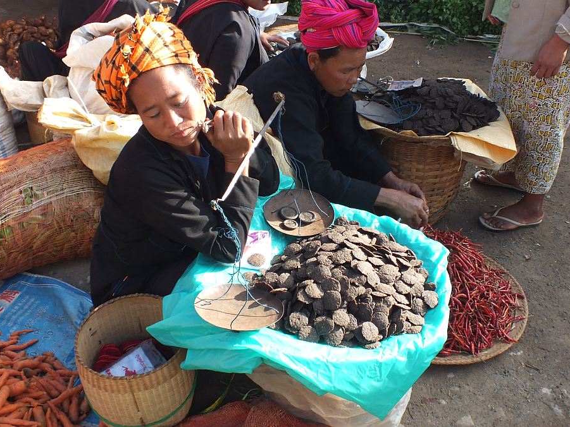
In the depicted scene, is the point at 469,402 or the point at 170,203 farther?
the point at 469,402

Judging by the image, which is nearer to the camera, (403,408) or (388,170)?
(403,408)

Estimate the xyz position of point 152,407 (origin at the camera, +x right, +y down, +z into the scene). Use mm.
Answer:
(-464, 683, 1919)

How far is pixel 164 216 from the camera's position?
6.31 feet

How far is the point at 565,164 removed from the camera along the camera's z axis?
151 inches

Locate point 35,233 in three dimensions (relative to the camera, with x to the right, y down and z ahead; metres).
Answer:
(-1.27, 0.10, 2.80)

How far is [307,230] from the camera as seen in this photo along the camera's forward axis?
2238 millimetres

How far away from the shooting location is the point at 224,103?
2.72 m

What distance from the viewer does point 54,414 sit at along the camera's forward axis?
2.17 meters

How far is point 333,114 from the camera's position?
2957 millimetres

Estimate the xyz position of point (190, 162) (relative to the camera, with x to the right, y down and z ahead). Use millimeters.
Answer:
(-347, -191, 2008)

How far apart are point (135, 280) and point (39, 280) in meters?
0.90

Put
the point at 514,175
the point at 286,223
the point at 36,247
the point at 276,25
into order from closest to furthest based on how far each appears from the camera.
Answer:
the point at 286,223, the point at 36,247, the point at 514,175, the point at 276,25

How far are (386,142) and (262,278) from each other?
134 centimetres

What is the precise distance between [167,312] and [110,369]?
1.01ft

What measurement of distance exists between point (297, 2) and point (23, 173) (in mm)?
4721

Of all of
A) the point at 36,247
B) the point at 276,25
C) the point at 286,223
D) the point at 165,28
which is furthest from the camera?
the point at 276,25

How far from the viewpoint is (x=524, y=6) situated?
2704mm

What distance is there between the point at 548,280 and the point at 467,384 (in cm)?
92

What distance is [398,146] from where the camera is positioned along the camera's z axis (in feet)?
9.61

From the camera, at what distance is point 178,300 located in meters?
1.97

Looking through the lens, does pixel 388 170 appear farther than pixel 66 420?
Yes

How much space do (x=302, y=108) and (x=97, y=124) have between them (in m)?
1.17
